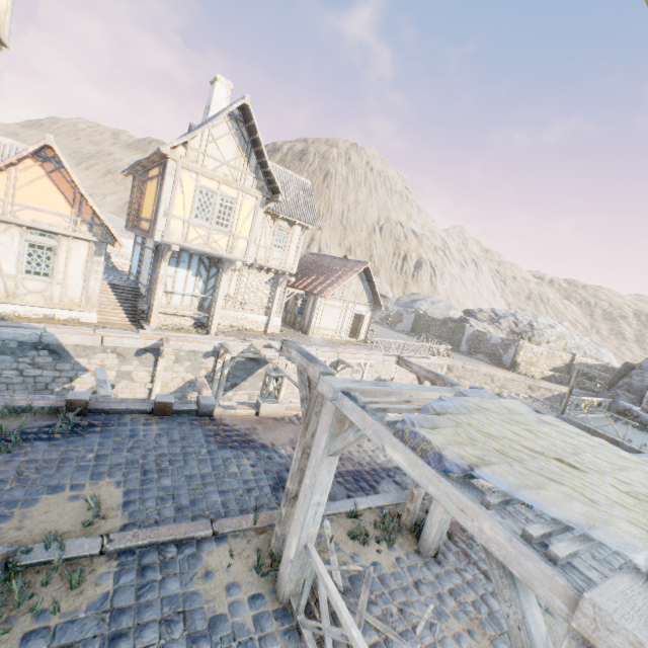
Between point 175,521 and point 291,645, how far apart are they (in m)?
2.38

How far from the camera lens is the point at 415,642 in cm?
417

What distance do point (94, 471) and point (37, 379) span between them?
8419 millimetres

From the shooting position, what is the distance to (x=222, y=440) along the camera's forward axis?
748 centimetres

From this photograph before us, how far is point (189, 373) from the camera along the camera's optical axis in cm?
1465

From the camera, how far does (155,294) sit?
45.8 ft

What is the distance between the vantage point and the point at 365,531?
5723mm

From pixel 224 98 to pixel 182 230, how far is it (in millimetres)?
8319

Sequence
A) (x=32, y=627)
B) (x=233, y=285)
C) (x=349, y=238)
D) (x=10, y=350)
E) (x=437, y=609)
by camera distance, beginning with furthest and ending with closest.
(x=349, y=238)
(x=233, y=285)
(x=10, y=350)
(x=437, y=609)
(x=32, y=627)

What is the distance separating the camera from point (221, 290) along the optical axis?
15625 mm

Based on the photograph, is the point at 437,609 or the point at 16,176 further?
the point at 16,176

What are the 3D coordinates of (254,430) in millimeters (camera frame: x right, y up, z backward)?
(-1776, -2735, -8297)

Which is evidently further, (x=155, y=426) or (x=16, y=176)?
(x=16, y=176)

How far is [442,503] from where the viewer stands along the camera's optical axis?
2.42 metres

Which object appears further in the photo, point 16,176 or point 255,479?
point 16,176

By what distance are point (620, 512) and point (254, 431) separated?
23.7 ft

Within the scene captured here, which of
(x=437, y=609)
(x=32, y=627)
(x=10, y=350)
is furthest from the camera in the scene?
(x=10, y=350)

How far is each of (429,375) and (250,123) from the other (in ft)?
39.8

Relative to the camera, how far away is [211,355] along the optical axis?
15.0 meters

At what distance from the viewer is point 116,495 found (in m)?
5.22

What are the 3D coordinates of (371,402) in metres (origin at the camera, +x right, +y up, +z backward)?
(0.52, -0.86, -3.55)

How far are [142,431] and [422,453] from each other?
6586 millimetres

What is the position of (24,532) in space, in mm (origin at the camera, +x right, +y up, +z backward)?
(-3943, -2742, -4270)
